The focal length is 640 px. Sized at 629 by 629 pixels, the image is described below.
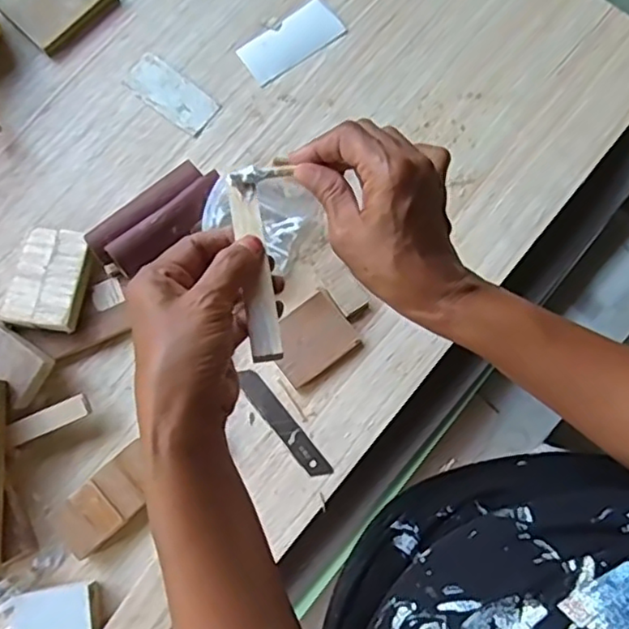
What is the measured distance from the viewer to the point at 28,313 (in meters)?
0.483

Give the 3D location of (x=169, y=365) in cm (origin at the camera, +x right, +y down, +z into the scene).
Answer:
(-6.7, 2.4, 29.9)

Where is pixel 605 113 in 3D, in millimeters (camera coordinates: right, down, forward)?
(244, -168, 529)

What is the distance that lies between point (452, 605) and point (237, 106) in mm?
417

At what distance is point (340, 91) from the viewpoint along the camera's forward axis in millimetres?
541

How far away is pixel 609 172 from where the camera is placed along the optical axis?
0.543 m

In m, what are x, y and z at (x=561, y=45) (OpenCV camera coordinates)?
(0.211, -0.229, 0.542)

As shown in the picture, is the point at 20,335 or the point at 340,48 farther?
the point at 340,48

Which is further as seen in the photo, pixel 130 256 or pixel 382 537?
pixel 130 256

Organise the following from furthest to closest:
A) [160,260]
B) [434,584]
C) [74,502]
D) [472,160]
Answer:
[472,160] → [74,502] → [160,260] → [434,584]

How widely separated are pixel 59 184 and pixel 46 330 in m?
0.125

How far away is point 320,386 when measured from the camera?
496mm

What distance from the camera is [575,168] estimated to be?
1.703 feet

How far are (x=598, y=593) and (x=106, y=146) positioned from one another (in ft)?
1.576

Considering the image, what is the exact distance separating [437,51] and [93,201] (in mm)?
315

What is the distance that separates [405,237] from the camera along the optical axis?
1.075 feet

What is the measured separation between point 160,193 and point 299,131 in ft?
0.414

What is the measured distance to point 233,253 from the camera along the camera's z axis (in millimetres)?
327

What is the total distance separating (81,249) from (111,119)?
12.2 centimetres

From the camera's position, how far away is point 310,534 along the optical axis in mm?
493

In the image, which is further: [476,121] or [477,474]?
[476,121]

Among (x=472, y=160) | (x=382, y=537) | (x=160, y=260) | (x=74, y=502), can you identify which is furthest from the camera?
(x=472, y=160)

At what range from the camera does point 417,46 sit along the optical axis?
0.549 metres
